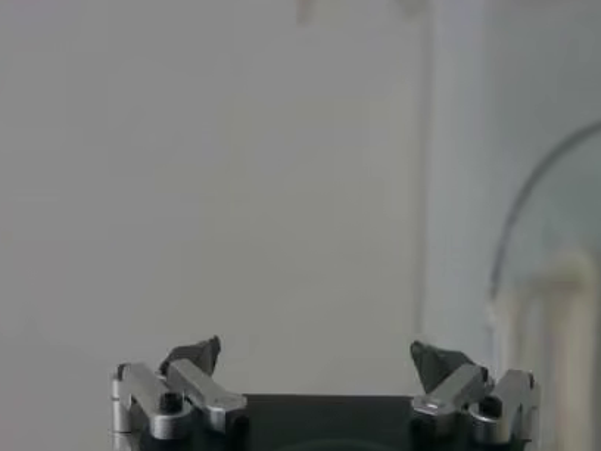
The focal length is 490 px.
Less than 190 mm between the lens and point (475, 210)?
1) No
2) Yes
1) No
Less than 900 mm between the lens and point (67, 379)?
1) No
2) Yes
2) Yes
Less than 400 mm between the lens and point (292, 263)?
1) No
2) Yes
1) No
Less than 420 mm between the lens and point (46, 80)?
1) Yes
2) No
2) No
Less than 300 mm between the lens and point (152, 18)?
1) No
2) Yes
1) No
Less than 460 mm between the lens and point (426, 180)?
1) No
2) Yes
1) No
